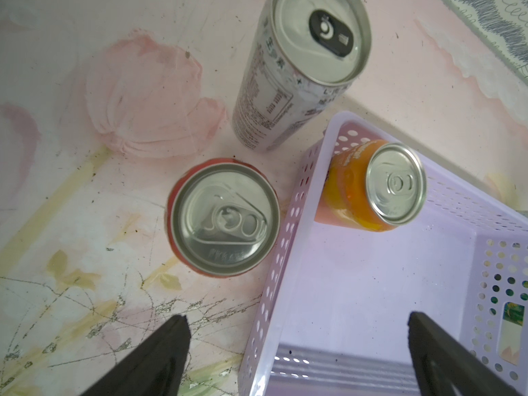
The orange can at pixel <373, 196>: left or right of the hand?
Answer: Right
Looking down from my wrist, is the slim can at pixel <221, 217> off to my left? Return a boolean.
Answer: True
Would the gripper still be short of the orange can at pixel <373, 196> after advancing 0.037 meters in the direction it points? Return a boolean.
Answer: True
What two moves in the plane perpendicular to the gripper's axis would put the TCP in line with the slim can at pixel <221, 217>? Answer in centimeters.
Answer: Left 4.0 centimeters and up 2.5 centimeters
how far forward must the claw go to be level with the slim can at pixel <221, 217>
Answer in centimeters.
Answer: 4.0 centimeters
